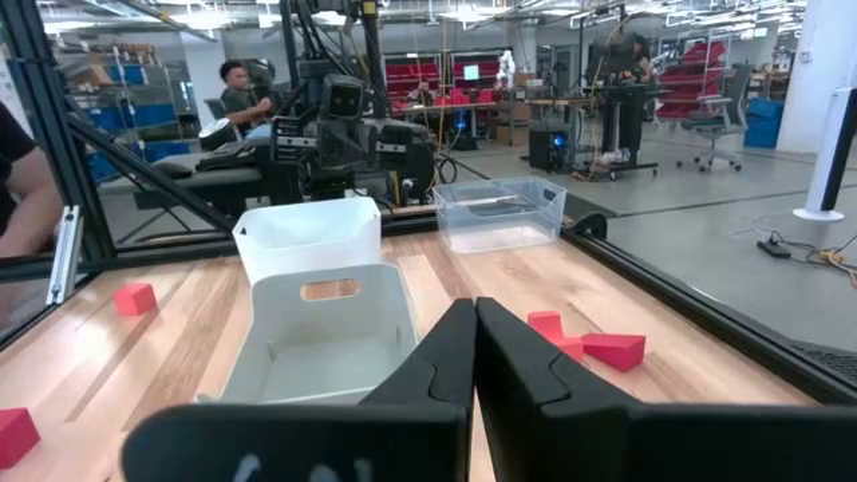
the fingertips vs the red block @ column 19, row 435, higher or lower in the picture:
Higher.
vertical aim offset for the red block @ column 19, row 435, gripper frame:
Down by 0.191 m.
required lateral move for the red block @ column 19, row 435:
Left.
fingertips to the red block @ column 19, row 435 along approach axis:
0.153 m.
